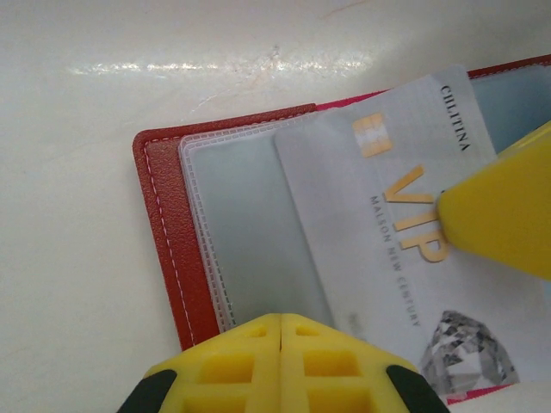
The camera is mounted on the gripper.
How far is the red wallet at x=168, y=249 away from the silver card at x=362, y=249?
5.6 cm
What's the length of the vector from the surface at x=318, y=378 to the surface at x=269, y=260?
4.1 cm
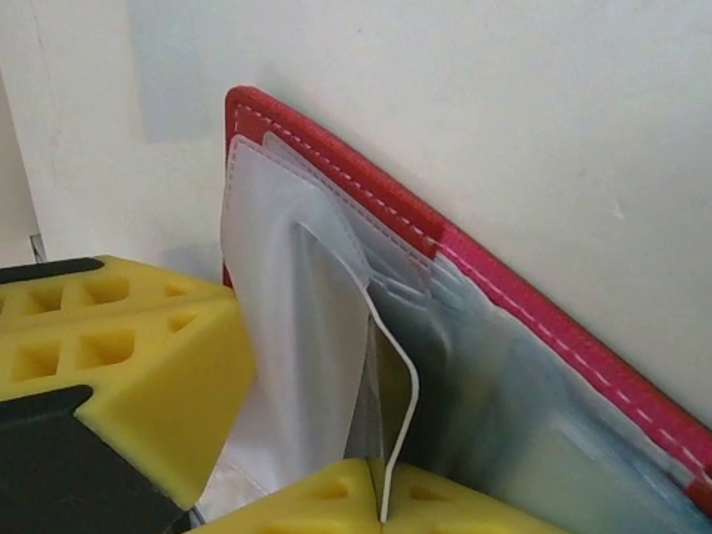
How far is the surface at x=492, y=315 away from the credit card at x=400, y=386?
2.2 cm
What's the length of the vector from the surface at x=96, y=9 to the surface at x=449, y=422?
19.7 cm
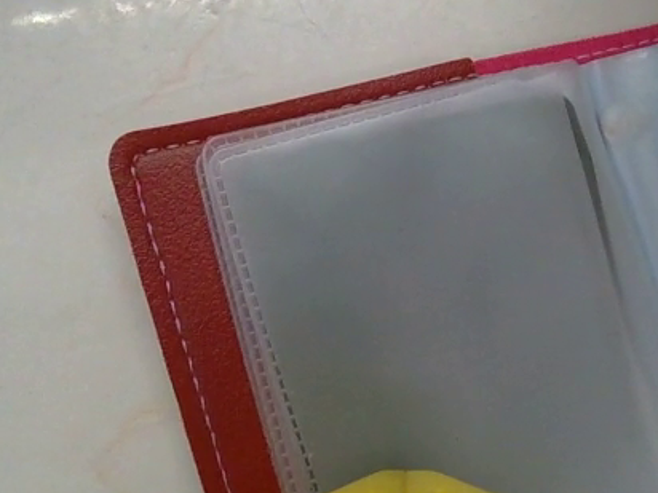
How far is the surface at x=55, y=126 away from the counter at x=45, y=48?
1.3 cm
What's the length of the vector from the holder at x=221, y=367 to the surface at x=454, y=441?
3.8 cm
